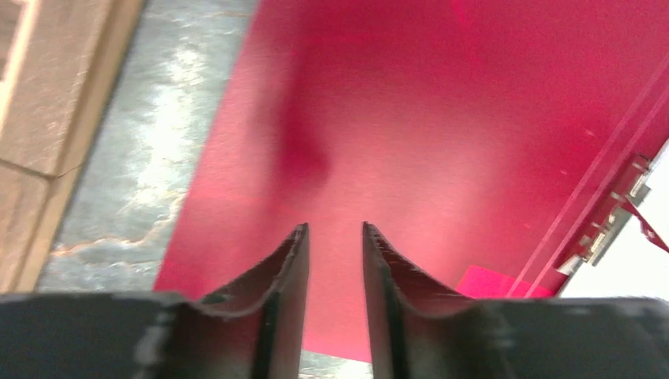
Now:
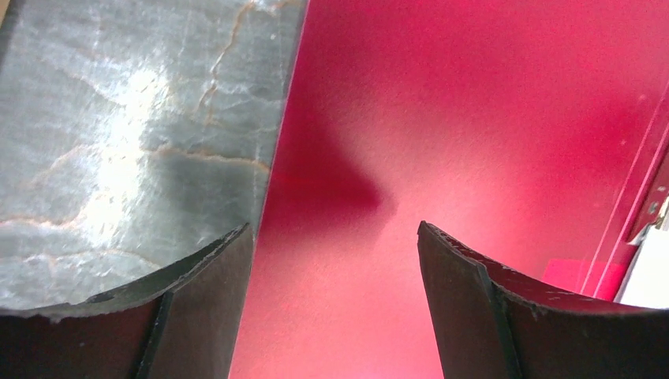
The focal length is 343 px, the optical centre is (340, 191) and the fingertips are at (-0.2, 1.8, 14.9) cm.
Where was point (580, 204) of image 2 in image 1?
[510, 222]
